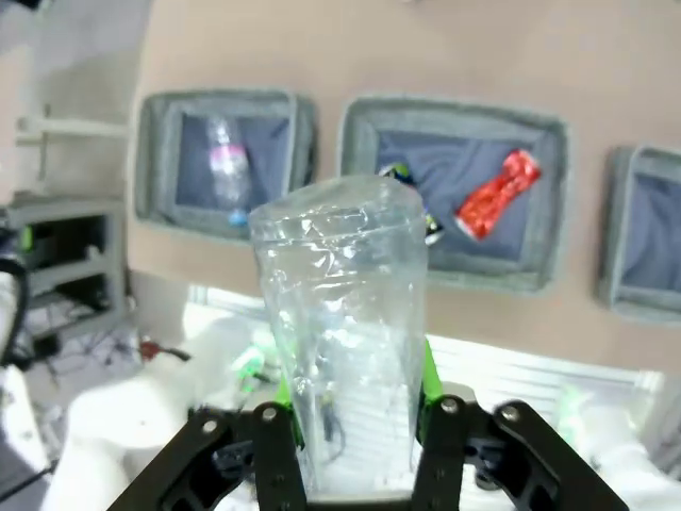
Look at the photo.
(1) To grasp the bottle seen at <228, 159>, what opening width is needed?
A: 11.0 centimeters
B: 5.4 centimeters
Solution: B: 5.4 centimeters
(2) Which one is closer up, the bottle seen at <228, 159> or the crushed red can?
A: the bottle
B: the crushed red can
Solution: B: the crushed red can
